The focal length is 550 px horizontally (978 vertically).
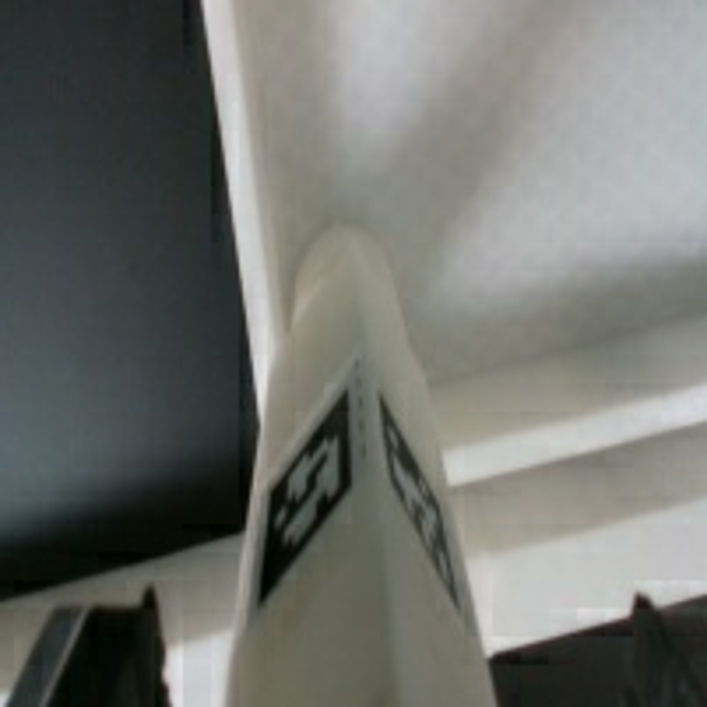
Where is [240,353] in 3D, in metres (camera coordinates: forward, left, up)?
(0.179, 0.036, 0.000)

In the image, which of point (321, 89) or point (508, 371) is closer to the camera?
point (321, 89)

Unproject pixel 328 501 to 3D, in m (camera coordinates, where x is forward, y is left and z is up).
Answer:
(0.091, 0.004, -0.014)

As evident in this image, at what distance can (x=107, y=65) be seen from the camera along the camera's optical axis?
158mm

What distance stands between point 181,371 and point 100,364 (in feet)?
0.082

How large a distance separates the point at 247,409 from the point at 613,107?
0.407ft

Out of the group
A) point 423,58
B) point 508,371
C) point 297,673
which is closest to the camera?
point 297,673

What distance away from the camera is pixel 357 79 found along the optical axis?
158 millimetres

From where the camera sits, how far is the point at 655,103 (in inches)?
6.44

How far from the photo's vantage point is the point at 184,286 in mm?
173

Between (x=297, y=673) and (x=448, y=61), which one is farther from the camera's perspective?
(x=448, y=61)

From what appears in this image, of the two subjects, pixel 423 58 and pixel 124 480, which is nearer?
pixel 423 58

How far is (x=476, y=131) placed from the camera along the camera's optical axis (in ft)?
0.535

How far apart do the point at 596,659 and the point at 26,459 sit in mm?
206

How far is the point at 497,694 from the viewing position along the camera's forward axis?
0.213 m

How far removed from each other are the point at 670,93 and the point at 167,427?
6.51 inches

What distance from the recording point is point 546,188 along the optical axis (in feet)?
0.550

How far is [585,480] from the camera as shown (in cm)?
17.4

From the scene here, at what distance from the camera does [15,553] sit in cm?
19.0

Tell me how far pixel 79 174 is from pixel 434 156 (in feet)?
0.343

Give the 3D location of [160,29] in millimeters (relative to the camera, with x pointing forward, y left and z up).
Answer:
(156, 54, 51)

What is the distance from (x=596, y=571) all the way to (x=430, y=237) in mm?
76

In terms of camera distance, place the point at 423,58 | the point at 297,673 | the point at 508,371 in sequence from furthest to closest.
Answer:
the point at 508,371
the point at 423,58
the point at 297,673
